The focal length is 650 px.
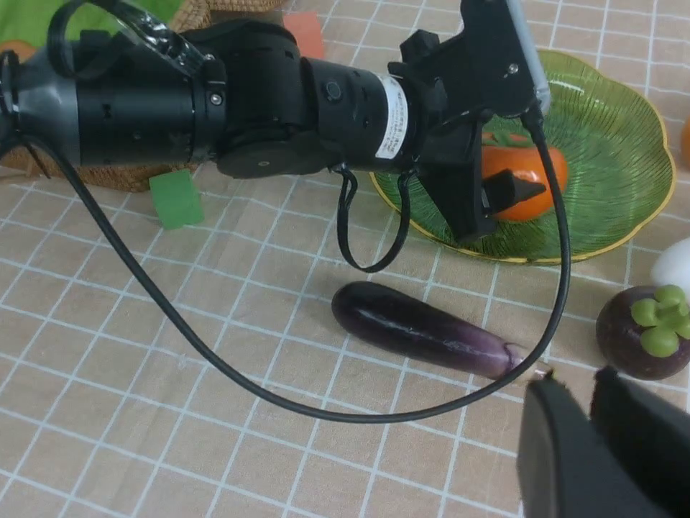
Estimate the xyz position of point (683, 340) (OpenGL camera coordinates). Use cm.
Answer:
(22.0, -5.3, -43.3)

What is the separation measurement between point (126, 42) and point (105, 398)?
285 mm

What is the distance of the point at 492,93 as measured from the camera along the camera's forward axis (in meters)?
0.37

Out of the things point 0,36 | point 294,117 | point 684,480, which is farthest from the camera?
point 0,36

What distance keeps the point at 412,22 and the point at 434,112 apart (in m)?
0.39

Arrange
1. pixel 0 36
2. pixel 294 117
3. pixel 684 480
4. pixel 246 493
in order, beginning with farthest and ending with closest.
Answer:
pixel 0 36 > pixel 246 493 > pixel 294 117 > pixel 684 480

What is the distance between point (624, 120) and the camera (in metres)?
0.58

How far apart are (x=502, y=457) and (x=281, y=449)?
150 millimetres

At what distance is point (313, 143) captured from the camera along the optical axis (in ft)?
1.14

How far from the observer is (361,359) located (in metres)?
0.49

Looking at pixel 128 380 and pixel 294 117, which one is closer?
pixel 294 117

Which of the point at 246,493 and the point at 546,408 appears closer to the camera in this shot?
the point at 546,408

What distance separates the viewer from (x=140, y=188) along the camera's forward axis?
58.9 centimetres

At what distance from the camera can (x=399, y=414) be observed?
42.1cm

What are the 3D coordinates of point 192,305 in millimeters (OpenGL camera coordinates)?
(-124, -38, -524)

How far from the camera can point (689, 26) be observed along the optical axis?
27.39 inches

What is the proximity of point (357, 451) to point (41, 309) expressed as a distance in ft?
0.93

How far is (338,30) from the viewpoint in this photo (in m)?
0.73

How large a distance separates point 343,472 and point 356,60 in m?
0.44

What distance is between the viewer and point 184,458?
0.45 m

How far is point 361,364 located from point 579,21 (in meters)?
0.46

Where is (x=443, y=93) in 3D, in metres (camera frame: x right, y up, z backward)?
(0.058, 0.098, -0.390)
